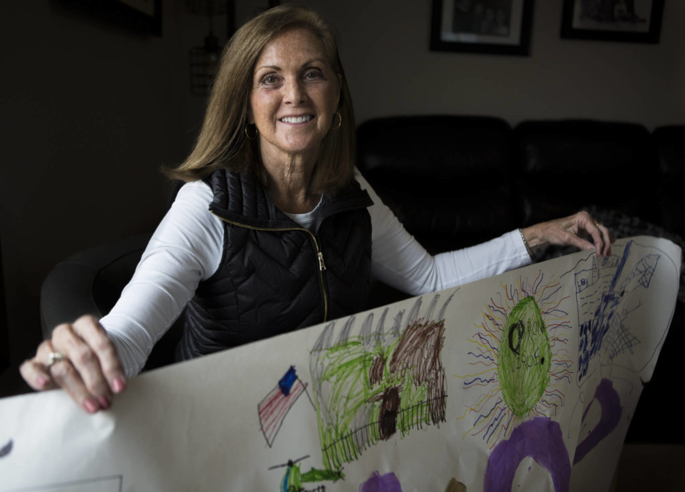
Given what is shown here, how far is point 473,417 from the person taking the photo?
87cm

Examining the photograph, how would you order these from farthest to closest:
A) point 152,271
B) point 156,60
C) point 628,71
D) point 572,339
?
point 628,71, point 156,60, point 572,339, point 152,271

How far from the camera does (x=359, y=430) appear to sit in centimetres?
73

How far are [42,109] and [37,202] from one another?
25 cm

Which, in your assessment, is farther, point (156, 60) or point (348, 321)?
point (156, 60)

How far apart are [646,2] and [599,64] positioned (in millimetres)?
383

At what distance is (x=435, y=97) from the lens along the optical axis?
116 inches

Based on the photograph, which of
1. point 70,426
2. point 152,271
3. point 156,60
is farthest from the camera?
point 156,60

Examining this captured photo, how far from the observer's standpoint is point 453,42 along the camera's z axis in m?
2.85

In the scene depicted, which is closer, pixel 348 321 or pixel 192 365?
pixel 192 365

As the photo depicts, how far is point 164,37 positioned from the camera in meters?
2.50

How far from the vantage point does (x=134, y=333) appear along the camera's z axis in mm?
687

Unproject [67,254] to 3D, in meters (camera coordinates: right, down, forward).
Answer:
(-0.82, 0.02, 1.58)

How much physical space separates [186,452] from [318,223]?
1.86ft

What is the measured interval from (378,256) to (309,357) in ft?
2.08

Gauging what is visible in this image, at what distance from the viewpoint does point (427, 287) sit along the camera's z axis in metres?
1.31

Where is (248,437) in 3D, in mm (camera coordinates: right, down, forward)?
(-111, 226, 627)

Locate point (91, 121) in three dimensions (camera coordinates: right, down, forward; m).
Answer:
(-0.81, -0.40, 1.72)

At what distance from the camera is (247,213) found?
989 mm

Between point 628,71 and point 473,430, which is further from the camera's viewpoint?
point 628,71

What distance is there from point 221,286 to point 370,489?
46 centimetres

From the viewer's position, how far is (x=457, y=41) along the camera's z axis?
2.85m

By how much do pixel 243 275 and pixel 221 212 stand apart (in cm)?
13
